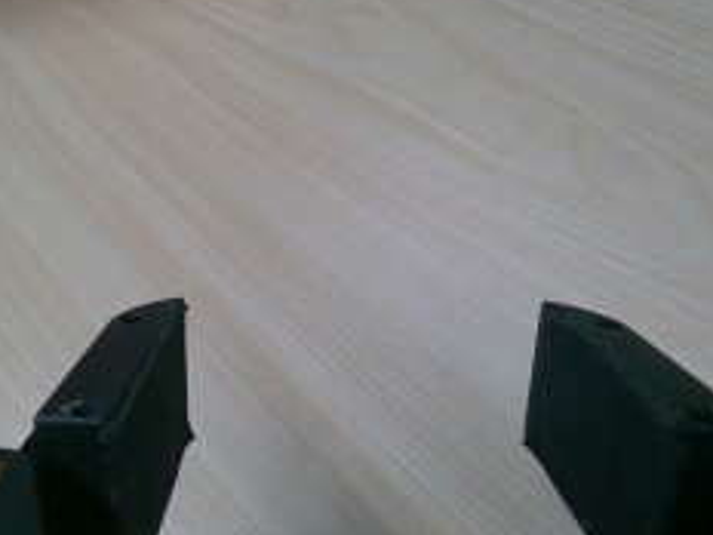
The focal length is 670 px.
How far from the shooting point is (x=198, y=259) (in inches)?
7.50

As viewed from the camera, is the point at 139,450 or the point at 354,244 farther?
the point at 354,244

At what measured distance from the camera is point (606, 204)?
0.191 metres

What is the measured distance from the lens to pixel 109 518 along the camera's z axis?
0.066 meters

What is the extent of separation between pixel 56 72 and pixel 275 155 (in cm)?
10.8

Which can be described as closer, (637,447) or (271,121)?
(637,447)

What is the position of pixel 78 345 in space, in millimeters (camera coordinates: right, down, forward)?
(-76, 21, 175)

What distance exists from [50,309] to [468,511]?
0.126 metres

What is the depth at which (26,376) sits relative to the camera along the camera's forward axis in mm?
170

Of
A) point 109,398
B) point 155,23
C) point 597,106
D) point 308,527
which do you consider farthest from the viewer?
point 155,23

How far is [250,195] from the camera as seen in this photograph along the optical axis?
0.671ft

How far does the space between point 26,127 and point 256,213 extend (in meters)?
0.104

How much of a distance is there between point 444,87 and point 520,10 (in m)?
0.049

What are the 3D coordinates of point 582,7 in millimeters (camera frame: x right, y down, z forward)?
(78, -91, 246)

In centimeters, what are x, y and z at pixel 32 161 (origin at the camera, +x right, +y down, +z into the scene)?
(-11.3, -3.7, 22.4)

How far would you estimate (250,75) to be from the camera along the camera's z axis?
0.793ft

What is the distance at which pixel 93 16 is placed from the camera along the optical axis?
0.909ft

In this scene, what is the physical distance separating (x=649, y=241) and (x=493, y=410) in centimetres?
6.5

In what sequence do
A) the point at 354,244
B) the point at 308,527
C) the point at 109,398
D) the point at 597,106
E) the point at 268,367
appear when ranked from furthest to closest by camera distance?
1. the point at 597,106
2. the point at 354,244
3. the point at 268,367
4. the point at 308,527
5. the point at 109,398

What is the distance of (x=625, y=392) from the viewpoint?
0.258ft

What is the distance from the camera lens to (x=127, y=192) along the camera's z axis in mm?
211

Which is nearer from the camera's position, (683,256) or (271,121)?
(683,256)
